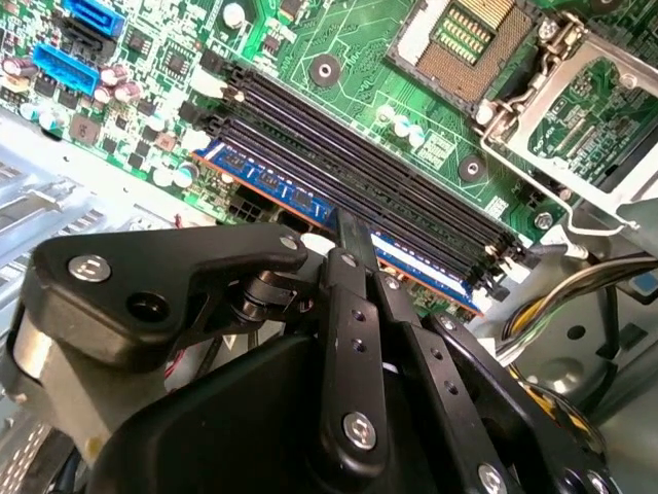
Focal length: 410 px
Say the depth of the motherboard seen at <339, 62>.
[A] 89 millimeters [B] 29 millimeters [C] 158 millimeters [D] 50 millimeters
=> [C] 158 millimeters
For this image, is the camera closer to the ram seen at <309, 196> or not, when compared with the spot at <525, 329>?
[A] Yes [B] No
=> [A] Yes
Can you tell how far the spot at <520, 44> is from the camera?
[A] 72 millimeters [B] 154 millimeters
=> [B] 154 millimeters
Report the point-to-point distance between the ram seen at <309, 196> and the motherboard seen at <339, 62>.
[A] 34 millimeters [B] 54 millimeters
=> [B] 54 millimeters
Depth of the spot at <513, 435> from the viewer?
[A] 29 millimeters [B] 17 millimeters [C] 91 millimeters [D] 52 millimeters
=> [C] 91 millimeters
